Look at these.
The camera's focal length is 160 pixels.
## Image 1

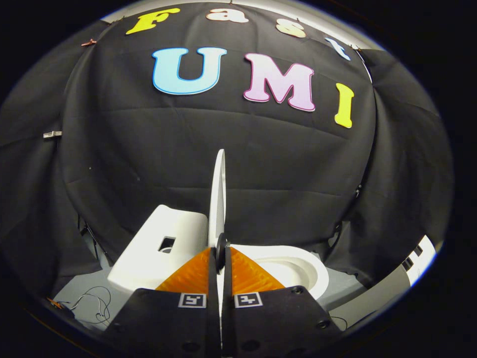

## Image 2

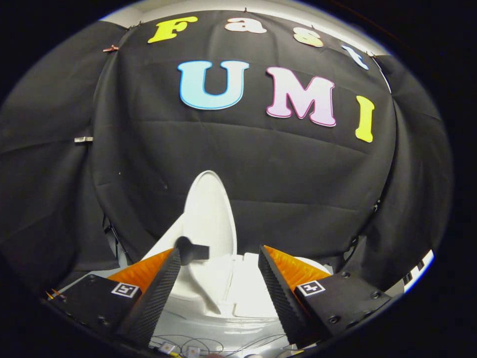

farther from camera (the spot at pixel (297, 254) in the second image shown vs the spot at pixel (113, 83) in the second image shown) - The spot at pixel (297, 254) in the second image shown.
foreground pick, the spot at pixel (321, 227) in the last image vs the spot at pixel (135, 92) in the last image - The spot at pixel (135, 92) in the last image.
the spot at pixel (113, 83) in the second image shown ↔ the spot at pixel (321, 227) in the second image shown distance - 1.559 m.
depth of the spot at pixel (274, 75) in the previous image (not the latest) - 0.605 m.
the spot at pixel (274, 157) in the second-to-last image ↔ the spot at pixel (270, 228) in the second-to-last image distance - 0.474 m.
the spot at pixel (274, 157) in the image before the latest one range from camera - 0.754 m.
